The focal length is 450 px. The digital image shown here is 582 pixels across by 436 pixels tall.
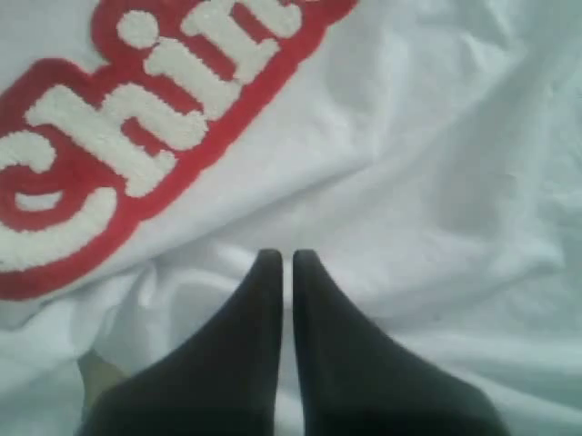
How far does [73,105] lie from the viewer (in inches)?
7.95

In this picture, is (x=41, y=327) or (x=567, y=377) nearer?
(x=41, y=327)

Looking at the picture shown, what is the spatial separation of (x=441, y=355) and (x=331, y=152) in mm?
128

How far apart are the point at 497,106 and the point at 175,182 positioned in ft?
0.62

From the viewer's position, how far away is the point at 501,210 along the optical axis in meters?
0.26

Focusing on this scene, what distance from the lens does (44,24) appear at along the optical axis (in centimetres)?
20.0

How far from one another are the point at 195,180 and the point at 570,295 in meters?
0.24

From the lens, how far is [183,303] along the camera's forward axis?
0.700 ft

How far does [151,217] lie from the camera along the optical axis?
0.21 metres

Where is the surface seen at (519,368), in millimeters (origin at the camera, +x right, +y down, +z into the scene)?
(135, 100, 265)

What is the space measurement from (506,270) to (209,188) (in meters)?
0.18

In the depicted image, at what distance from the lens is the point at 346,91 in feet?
0.78

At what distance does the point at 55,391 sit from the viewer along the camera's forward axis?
19.8cm

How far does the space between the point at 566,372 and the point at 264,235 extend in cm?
20.6

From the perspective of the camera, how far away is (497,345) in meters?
0.26

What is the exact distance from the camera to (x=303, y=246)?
233 mm

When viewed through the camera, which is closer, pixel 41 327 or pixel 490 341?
pixel 41 327

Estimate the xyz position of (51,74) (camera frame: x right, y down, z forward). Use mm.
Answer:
(-105, -54, 200)

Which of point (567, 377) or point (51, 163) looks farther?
point (567, 377)

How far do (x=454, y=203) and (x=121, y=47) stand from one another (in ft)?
0.63

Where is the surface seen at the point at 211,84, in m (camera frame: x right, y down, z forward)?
(-0.038, -0.055, 0.218)
